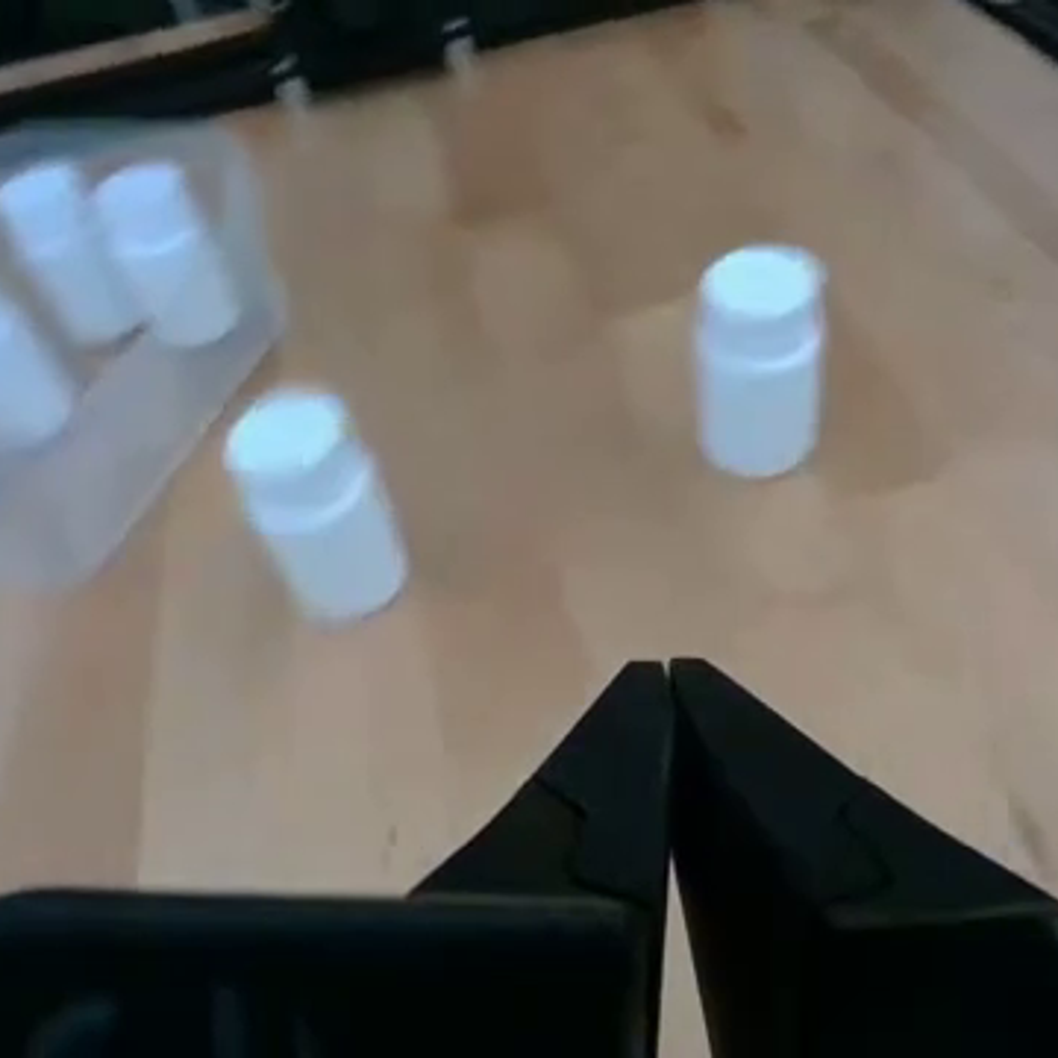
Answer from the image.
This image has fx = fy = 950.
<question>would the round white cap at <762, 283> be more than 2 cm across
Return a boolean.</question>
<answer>True</answer>
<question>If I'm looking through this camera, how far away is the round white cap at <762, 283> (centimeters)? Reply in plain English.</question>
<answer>Approximately 29.6 cm.</answer>
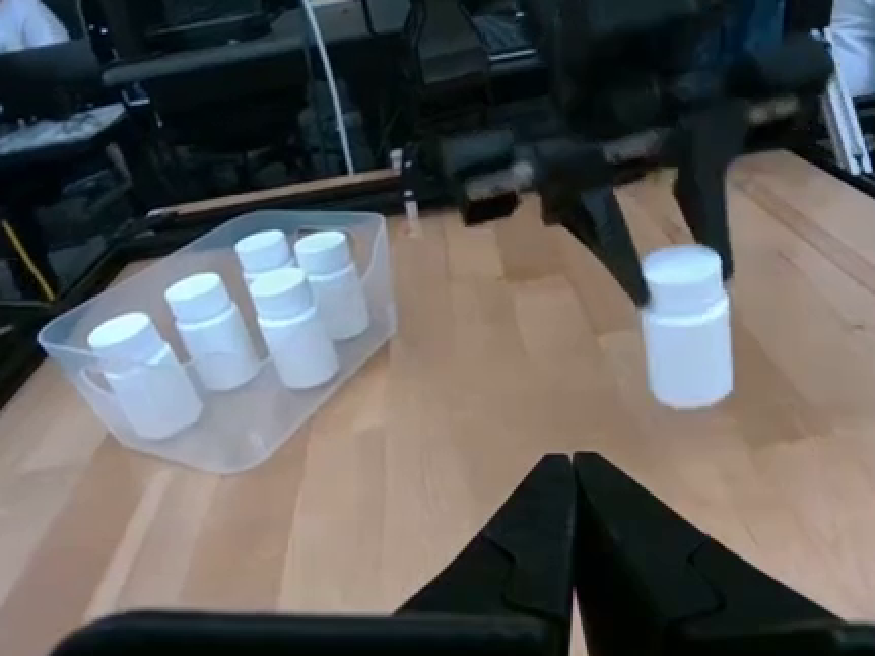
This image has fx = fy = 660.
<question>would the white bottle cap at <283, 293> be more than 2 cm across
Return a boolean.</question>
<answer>True</answer>
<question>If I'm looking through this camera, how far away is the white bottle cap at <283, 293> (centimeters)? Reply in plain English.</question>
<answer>Approximately 39.3 cm.</answer>
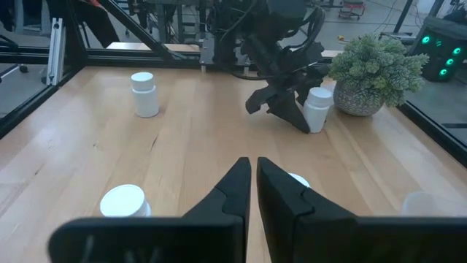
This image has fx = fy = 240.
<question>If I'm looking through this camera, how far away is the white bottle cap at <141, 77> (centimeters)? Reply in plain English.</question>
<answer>Approximately 38.8 cm.</answer>
